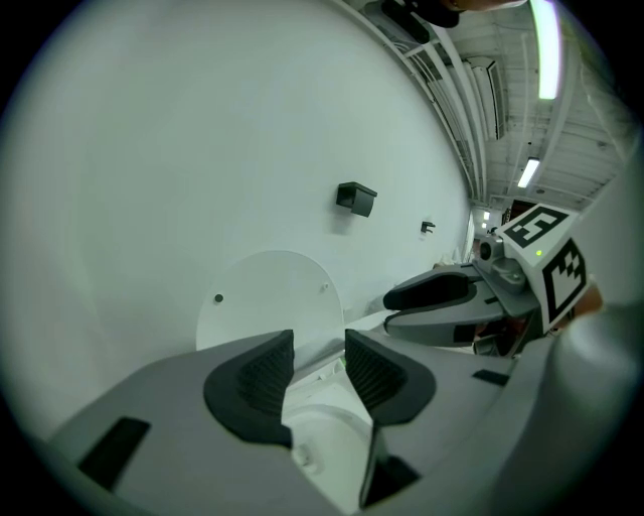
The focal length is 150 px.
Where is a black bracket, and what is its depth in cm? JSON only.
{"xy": [356, 197], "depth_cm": 62.7}
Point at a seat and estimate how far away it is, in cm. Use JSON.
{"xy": [264, 302], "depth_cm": 31.2}
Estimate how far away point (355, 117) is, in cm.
61.9
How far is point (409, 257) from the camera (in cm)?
130.3
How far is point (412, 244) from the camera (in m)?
1.275
